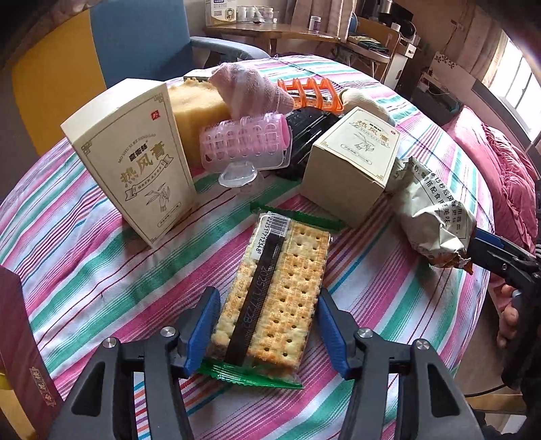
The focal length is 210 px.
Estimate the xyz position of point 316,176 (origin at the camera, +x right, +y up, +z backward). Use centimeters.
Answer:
(3.4, 4.0, -13.2)

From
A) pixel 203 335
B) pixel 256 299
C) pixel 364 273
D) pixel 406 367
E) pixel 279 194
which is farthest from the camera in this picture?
pixel 279 194

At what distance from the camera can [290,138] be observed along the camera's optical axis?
138mm

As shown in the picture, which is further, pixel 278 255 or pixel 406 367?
pixel 278 255

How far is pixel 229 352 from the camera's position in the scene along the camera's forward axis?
92mm

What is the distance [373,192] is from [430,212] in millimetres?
45

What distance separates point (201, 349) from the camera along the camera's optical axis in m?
0.08

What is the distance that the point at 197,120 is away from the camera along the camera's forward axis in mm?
128

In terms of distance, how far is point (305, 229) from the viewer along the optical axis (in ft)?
0.41

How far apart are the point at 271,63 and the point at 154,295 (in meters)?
0.43

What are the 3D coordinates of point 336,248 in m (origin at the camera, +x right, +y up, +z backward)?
(0.048, -0.008, -0.137)

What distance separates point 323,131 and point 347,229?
0.308ft

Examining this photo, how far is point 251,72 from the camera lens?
11.5 cm

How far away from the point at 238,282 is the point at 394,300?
10.8 cm

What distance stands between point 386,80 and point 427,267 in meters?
2.04

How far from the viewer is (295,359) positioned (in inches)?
3.48

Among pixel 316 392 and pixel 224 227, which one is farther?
pixel 224 227

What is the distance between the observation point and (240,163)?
5.28 inches

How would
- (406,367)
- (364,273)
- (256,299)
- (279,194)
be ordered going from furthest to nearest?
(279,194)
(364,273)
(256,299)
(406,367)

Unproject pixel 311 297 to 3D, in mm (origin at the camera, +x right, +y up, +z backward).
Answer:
(24, -32, -104)

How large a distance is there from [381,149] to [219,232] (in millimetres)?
128

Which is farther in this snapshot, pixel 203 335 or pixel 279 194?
pixel 279 194

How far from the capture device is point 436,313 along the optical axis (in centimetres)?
11.6
